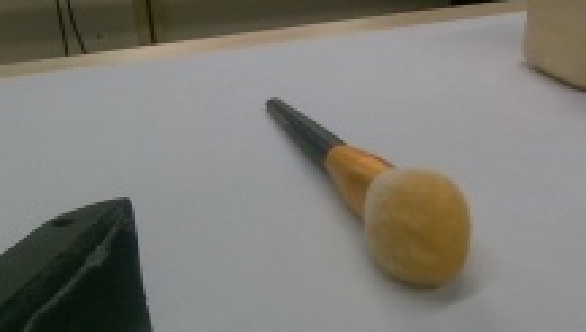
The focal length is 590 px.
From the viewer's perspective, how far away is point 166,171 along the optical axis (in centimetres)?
31.5

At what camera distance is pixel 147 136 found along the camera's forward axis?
349 millimetres

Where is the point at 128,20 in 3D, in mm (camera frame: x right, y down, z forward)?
(-403, -361, 1519)

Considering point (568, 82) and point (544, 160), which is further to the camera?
point (568, 82)

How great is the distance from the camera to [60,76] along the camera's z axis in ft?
1.40

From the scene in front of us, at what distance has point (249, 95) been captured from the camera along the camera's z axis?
39.8 centimetres

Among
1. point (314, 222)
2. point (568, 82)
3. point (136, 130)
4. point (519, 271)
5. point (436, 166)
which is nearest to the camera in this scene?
point (519, 271)

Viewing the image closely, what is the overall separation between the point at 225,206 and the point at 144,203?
38 mm

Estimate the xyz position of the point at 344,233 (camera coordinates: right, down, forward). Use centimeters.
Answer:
(2.4, 3.1, 26.3)

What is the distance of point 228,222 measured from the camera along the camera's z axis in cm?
27.4

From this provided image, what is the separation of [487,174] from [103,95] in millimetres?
250

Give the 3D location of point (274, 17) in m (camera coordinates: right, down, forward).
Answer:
(-0.048, -0.417, 1.677)

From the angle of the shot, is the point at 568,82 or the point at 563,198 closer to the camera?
the point at 563,198

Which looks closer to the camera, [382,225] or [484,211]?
[382,225]

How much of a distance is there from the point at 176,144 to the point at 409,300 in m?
0.17

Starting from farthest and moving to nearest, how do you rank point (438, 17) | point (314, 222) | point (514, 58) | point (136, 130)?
point (438, 17) > point (514, 58) > point (136, 130) > point (314, 222)

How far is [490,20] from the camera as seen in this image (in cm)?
56.0

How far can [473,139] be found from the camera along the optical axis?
34.2 cm

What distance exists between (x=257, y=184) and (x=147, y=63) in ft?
0.63

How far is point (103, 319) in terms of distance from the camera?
0.271ft

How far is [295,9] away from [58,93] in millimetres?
1356

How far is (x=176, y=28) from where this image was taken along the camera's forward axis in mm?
1589

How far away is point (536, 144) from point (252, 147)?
0.549 ft
